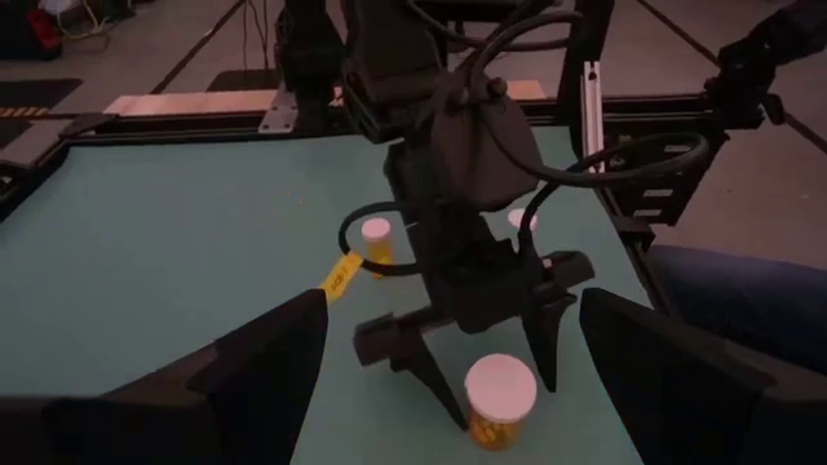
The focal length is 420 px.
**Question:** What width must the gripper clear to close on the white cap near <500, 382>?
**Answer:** ~4.6 cm

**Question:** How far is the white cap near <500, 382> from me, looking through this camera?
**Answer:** ~27.0 cm

